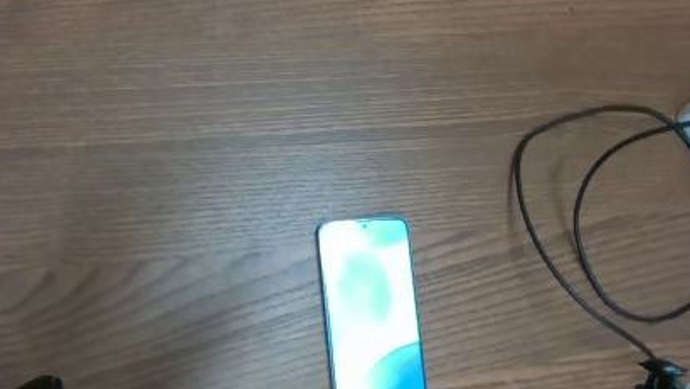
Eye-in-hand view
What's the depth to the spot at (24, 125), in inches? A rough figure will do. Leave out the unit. 15
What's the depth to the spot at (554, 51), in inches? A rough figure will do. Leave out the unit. 21
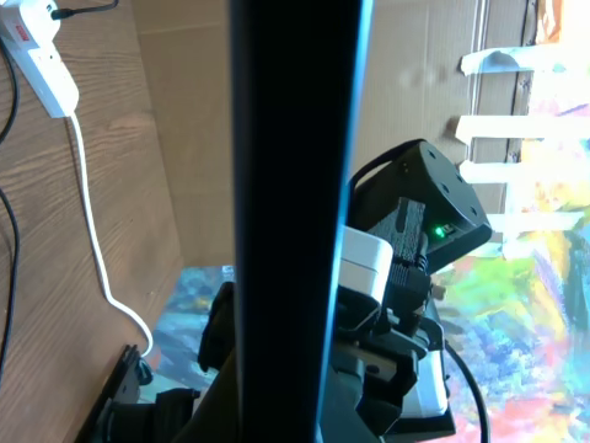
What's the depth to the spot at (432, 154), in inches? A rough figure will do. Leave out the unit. 9
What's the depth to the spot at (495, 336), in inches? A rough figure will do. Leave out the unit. 48
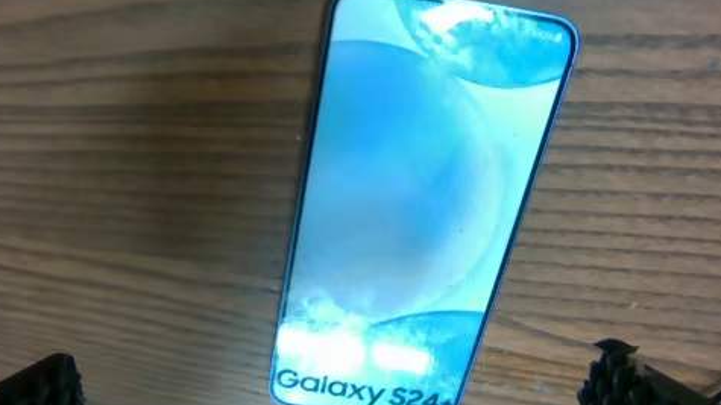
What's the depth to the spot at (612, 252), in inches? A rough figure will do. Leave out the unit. 7
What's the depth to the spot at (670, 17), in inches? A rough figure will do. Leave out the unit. 6
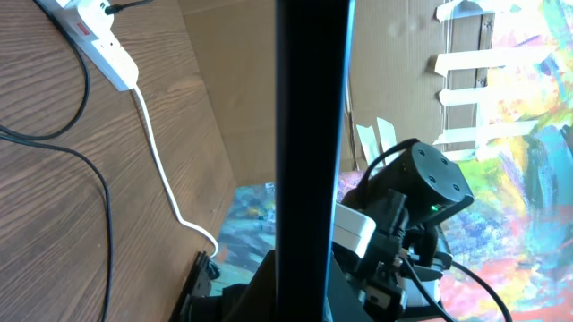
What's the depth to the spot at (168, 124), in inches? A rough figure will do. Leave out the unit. 26
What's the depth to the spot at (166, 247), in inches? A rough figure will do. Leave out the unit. 23
